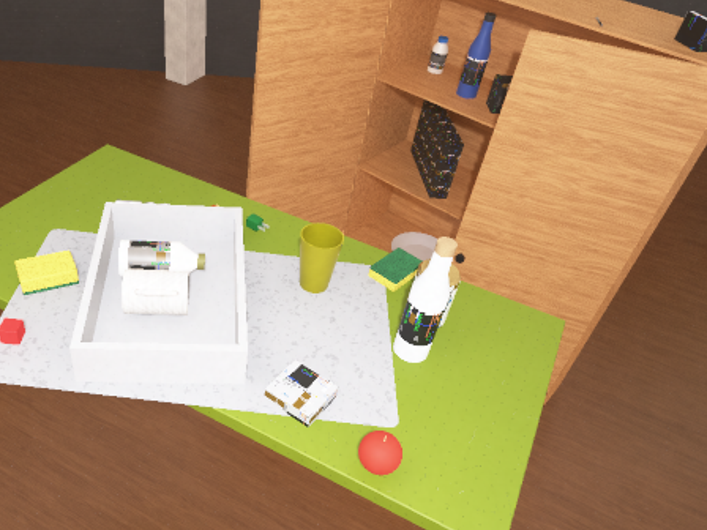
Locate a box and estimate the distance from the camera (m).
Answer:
(300,393), 0.943 m

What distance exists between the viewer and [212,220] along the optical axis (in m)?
1.20

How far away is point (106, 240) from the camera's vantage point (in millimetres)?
1092

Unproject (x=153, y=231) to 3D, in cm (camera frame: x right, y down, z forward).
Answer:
(-39.1, -6.7, 119.6)

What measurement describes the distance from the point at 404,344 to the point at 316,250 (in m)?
0.22

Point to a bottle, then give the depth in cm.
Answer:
(158,256), 107.5 cm

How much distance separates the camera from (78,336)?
0.88 m

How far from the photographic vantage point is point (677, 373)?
8.457 feet

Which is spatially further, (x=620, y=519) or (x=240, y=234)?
(x=620, y=519)

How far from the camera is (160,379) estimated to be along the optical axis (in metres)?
0.94

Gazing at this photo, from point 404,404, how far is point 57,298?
2.020 feet

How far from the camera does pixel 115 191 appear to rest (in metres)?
1.31

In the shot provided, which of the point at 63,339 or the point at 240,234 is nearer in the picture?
the point at 63,339

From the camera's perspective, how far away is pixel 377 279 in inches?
48.09

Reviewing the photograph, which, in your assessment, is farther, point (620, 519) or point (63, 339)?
point (620, 519)

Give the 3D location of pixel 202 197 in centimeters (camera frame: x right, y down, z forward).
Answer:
(-33.0, -14.7, 134.8)

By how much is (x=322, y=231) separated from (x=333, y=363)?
0.26 metres

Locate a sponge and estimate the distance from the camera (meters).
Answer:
(46, 272), 1.036 meters

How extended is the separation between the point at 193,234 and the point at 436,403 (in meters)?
0.56

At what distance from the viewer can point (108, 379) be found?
0.92 meters
